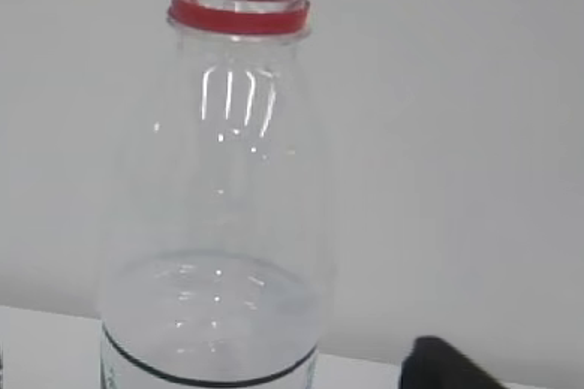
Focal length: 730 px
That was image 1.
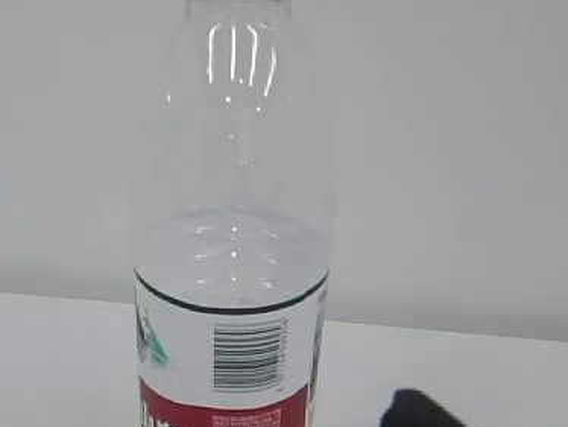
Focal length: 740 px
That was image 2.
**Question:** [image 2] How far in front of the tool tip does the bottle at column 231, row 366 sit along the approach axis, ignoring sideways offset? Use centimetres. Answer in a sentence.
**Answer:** In the gripper's forward direction, the gap from the tips to the bottle at column 231, row 366 measures 9.1 cm.

